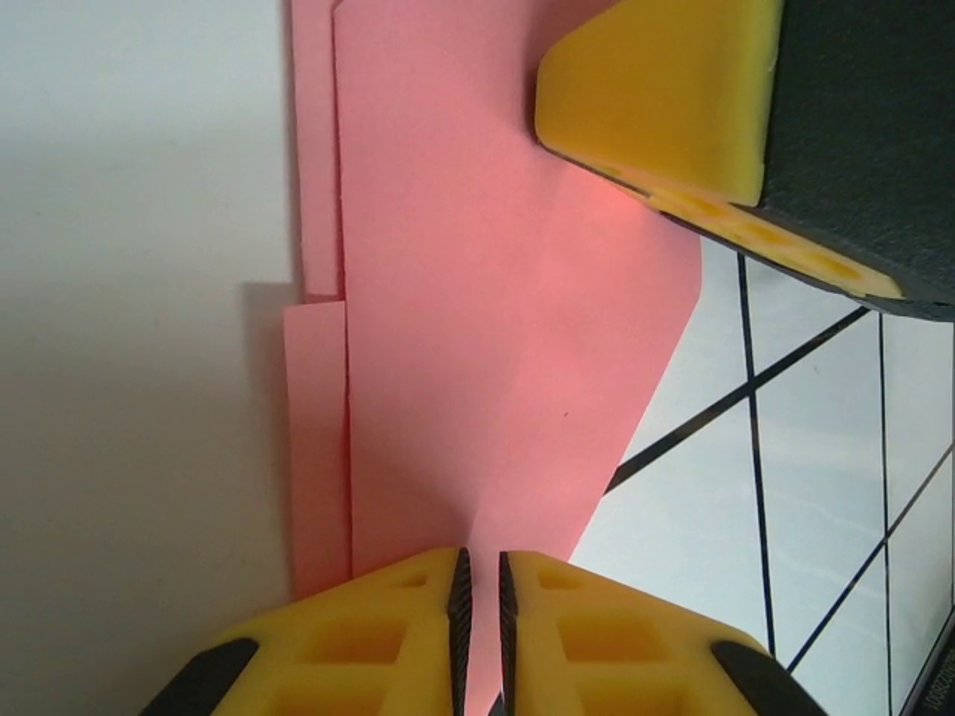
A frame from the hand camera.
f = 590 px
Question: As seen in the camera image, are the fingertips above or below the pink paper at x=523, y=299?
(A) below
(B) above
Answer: A

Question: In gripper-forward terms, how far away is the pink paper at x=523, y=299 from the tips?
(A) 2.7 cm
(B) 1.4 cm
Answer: A

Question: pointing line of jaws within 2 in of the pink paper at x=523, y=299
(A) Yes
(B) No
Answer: A

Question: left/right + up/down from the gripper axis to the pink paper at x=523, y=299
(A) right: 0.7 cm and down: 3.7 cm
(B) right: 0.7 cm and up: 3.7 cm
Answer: B

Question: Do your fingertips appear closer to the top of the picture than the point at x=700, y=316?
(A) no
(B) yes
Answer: A

